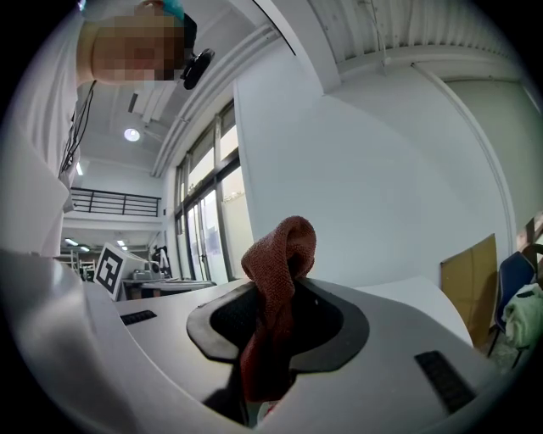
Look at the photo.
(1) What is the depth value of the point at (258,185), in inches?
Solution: 50.5 in
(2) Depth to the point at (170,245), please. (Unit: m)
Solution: 3.095 m
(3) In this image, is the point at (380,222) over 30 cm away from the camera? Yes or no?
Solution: yes
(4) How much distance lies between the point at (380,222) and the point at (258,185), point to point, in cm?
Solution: 109.2 cm
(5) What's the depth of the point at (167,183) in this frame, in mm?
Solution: 3616 mm
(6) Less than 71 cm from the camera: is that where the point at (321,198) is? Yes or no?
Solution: no
